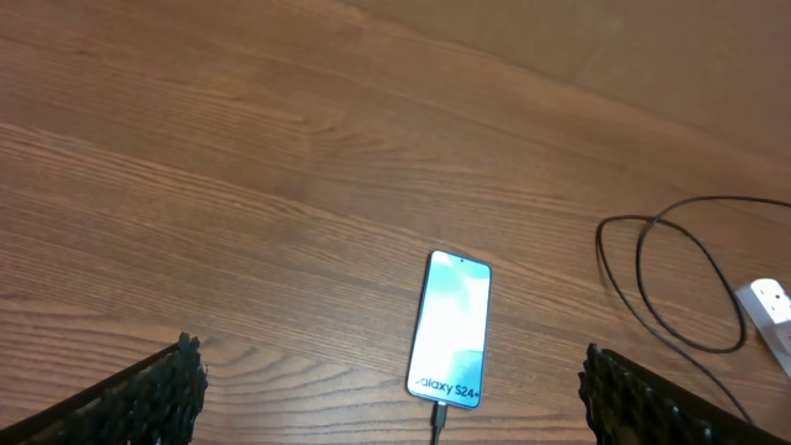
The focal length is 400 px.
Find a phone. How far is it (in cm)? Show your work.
Position in the image: (449, 346)
Edges: (442, 401), (466, 258)
Apparent span = √((466 − 442)² + (401 − 258)²) = 145 px
Actual span ≈ 15.5 cm
Depth = focal length × actual span / apparent span = 400 × 15.5 / 145 = 42.8 cm
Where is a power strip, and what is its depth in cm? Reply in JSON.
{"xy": [764, 300], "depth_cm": 53.4}
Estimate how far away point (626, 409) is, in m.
0.080
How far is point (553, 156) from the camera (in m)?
0.597
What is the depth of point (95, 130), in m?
0.431
